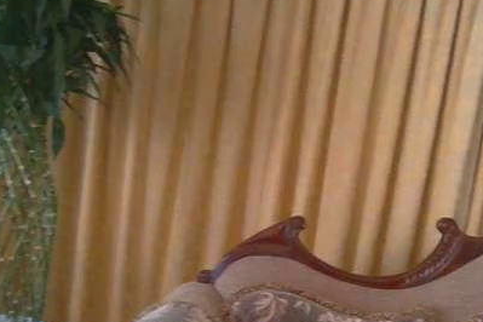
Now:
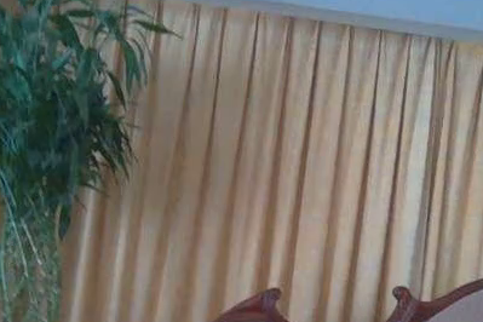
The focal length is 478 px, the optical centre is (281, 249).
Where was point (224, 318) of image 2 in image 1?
[240, 250]
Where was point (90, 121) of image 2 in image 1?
[72, 7]
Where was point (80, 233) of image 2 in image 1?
[83, 149]
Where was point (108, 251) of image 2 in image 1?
[114, 170]
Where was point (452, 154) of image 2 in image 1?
out of view
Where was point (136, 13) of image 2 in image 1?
out of view
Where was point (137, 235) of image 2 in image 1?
[146, 152]
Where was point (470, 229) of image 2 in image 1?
out of view
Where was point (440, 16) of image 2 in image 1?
out of view
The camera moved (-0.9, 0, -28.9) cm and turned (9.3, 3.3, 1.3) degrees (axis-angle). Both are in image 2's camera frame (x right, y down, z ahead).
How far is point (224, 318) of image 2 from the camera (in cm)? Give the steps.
In image 1: (240, 250)
Lens distortion: small
With the camera's turn undone = (240, 250) rotated by (-9.3, -3.3, -1.3) degrees = (212, 330)
Shift in x = 212 - 224 = -12 px
Pixels from centre = 212 - 281 = -69 px
Depth = (focal length * move right - pixels from centre * move ahead) / shift = (478 * (-0.9) - (-69) * (-28.9)) / (-12) = (-430.2 - 1994.1) / (-12) = -2424.3 / (-12) = 202.0 cm
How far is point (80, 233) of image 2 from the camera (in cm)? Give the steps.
In image 1: (83, 149)
Lens distortion: small
With the camera's turn undone = (83, 149) rotated by (-9.3, -3.3, -1.3) degrees = (53, 231)
Shift in x = 53 - 80 = -27 px
Pixels from centre = 53 - 281 = -228 px
Depth = (focal length * move right - pixels from centre * move ahead) / shift = (478 * (-0.9) - (-228) * (-28.9)) / (-27) = (-430.2 - 6589.2) / (-27) = -7019.4 / (-27) = 260.0 cm
